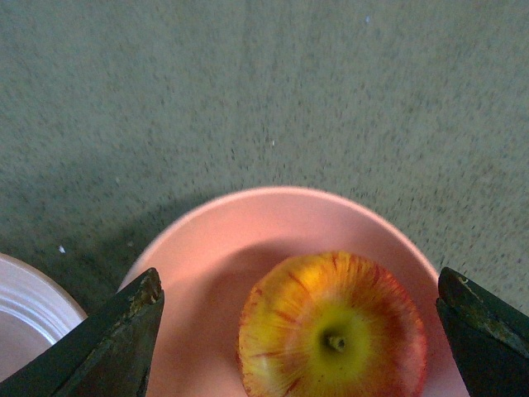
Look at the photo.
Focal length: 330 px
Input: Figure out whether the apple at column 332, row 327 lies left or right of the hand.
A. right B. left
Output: A
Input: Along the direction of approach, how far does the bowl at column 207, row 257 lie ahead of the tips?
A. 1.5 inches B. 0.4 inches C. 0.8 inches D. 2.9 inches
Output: A
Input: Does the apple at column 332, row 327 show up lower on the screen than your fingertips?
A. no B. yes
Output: B
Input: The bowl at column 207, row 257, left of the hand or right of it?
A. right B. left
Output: B
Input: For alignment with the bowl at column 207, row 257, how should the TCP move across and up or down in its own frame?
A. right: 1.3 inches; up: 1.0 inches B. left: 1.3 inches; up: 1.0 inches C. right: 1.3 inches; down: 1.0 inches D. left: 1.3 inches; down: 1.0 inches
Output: D
